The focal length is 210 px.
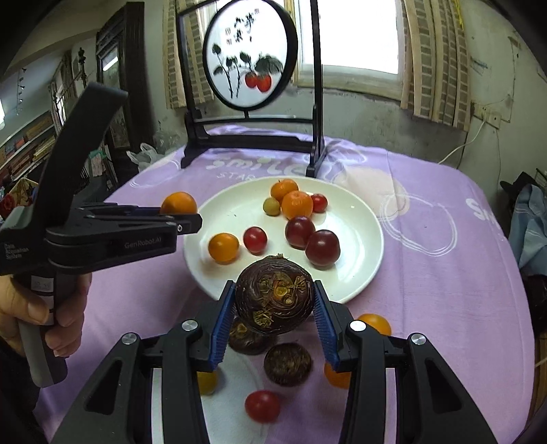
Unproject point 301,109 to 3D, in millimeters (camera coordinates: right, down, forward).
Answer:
(135, -630, 940)

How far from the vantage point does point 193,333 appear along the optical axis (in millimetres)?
69

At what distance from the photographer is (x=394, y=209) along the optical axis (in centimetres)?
30.9

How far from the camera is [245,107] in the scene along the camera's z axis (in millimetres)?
422

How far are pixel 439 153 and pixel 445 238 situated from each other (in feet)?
2.792

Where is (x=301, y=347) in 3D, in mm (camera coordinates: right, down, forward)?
(24, 103, 169)

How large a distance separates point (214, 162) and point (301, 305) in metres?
0.477

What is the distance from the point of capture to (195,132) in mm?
513

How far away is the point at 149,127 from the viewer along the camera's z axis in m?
1.273

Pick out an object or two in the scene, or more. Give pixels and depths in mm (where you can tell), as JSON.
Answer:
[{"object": "red tomato", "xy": [255, 240], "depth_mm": 252}, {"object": "black-framed painted screen", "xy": [251, 55], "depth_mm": 319}, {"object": "dark brown water chestnut", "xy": [274, 299]}, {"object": "small green fruit", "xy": [271, 206], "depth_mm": 310}]

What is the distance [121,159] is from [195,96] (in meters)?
0.948

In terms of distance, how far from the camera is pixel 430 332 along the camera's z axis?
0.537ft

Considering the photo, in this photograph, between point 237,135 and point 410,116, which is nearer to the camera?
point 237,135

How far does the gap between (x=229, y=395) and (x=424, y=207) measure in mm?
400

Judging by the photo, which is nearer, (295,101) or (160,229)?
(160,229)

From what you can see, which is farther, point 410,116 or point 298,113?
point 298,113

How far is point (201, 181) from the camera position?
1.381 ft

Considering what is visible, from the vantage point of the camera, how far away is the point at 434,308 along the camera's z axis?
7.14 inches
